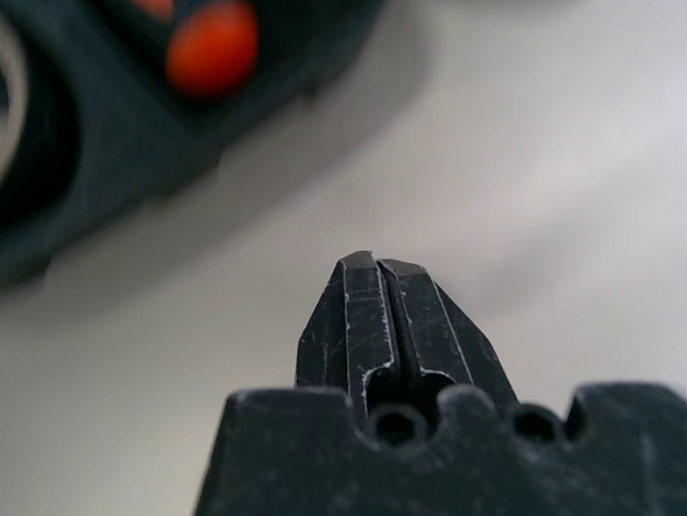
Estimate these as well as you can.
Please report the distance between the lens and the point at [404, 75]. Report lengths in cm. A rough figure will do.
12
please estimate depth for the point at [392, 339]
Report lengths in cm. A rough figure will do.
7
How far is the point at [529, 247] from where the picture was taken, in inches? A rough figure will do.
5
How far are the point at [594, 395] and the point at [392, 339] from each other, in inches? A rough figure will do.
1
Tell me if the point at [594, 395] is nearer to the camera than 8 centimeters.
yes
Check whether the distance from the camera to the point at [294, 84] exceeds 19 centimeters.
no
